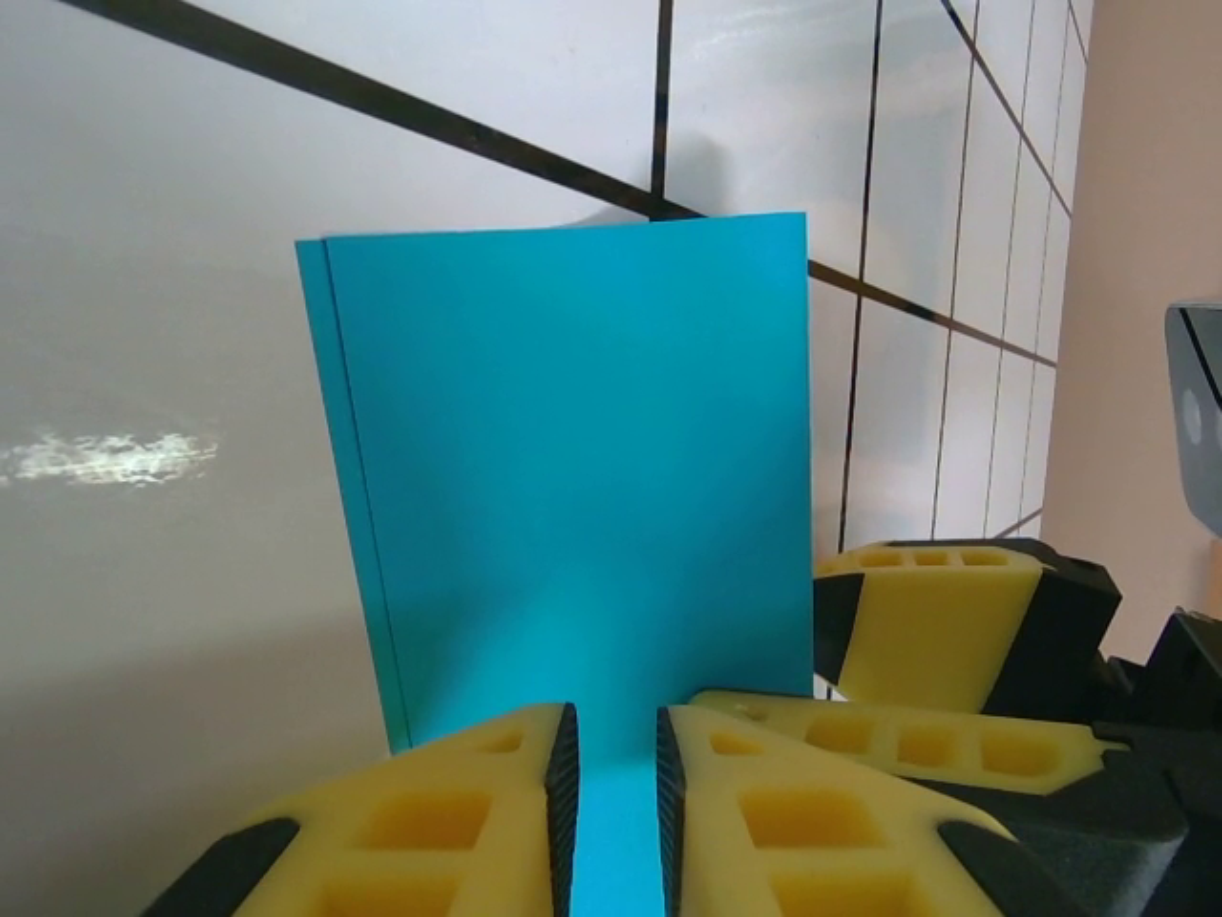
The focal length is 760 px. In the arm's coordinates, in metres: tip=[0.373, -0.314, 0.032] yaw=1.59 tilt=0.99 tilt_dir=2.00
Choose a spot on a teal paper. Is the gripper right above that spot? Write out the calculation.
Teal paper: at (569, 411)
Spot straight below the gripper: (487, 693)
Gap right in the image ≈ 0.014 m
Gap up in the image ≈ 0.040 m
Image right, in the arm's axes = (cos(yaw), sin(yaw)) = (cos(1.59), sin(1.59)) = (-0.019, 1.000)
Image up, in the arm's axes = (-sin(yaw), cos(yaw)) = (-1.000, -0.019)
Move = gap right * image right + gap up * image up = 0.014 * (-0.019, 1.000) + 0.040 * (-1.000, -0.019) = (-0.040, 0.013) m
New position = tip + move = (0.373, -0.314) + (-0.040, 0.013) = (0.333, -0.301) m
Length of the move = sqrt((-0.040)^2 + 0.013^2) = 0.042 m
Lined up (within 0.02 m)? 0.042 >= 0.02, so no
